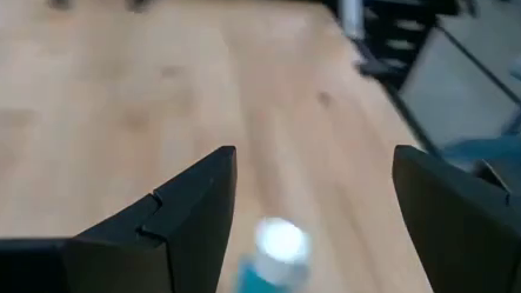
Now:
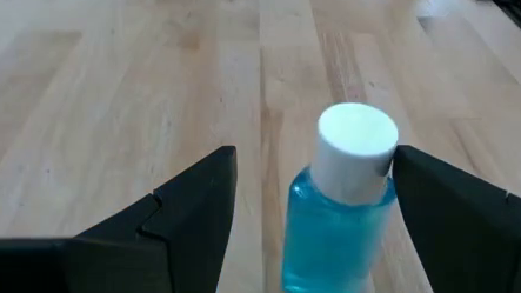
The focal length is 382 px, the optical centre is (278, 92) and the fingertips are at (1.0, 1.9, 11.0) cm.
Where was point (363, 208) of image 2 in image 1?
[286, 288]
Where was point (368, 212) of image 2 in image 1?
[289, 290]
